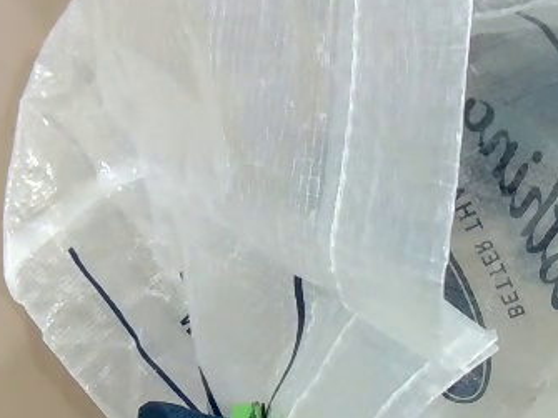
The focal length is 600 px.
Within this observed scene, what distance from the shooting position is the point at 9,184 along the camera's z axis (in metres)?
0.26

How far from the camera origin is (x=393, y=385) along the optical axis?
105mm

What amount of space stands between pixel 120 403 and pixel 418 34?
0.25 metres

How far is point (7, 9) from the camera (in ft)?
0.97

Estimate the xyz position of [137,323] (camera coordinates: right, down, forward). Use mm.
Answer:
(-74, 58, 302)

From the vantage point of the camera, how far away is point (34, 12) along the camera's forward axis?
0.994 feet

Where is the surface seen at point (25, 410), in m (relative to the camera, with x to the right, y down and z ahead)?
(-0.134, 0.101, 0.283)

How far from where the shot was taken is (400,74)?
100 millimetres

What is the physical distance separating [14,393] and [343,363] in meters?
0.23

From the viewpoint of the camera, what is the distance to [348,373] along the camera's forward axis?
11.4 cm

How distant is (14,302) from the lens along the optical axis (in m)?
0.29

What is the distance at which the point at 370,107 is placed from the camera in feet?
0.34

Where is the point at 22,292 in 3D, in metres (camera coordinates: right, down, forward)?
(-0.127, 0.038, 0.276)

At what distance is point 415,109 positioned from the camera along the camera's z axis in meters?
0.10
